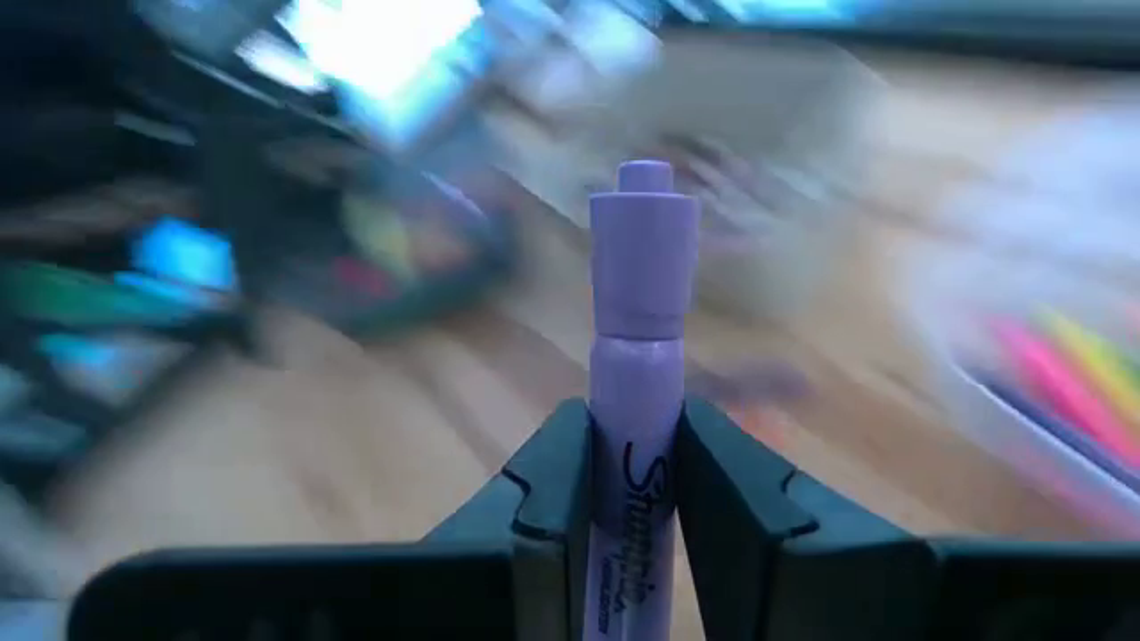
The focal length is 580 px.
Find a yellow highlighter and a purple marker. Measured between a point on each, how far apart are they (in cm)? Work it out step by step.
Yellow highlighter: at (1091, 349), depth: about 24.9 cm
Purple marker: at (643, 216), depth: about 8.5 cm
Difference across the image: about 21.4 cm
Depth difference = 24.9 - 8.5 = 16.4 cm
Straight-line distance = sqrt(difference across the image^2 + depth difference^2) = sqrt(21.4^2 + 16.4^2) = 27.0 cm
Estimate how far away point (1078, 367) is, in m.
0.246
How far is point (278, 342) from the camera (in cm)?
51.7
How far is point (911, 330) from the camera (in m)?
0.287
